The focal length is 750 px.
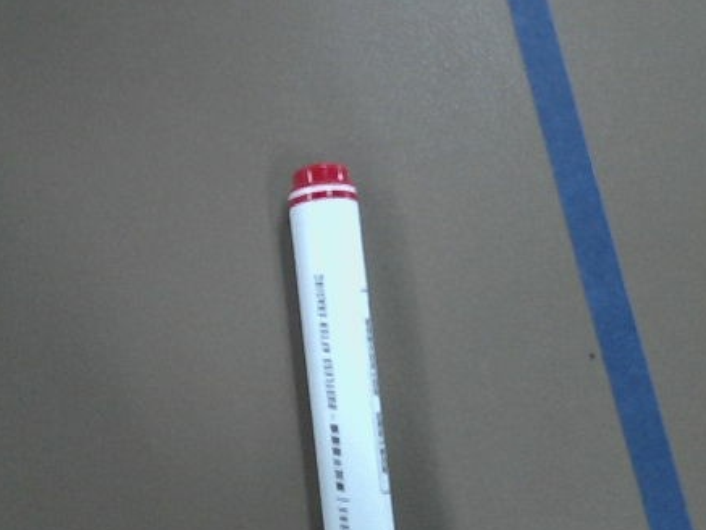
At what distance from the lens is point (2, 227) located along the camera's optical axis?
0.541 ft

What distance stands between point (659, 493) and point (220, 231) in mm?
114

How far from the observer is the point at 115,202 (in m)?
0.168

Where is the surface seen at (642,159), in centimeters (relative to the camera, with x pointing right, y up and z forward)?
(6.7, 2.4, 17.8)

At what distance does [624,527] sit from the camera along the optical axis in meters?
0.164

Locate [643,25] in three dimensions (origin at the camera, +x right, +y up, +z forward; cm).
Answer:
(6.9, 5.7, 18.3)

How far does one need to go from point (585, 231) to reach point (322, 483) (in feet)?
0.271

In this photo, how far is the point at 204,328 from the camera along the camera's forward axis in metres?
0.165

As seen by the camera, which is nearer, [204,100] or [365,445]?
[365,445]

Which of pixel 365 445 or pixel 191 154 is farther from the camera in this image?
pixel 191 154

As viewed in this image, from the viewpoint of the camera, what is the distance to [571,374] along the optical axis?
6.65 inches

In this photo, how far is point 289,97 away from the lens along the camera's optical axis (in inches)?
6.86

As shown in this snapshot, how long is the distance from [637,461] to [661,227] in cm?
5.4

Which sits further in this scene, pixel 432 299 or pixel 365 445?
pixel 432 299

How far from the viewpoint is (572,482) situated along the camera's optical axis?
6.50 inches

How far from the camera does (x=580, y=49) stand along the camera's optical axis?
18.1 centimetres

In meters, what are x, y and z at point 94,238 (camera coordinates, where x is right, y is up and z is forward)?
(-0.058, 0.006, 0.166)

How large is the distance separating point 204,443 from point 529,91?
4.31 inches

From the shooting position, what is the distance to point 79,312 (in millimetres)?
163

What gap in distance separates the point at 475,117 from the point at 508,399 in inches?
2.57

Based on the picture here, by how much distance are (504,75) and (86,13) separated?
3.84 inches
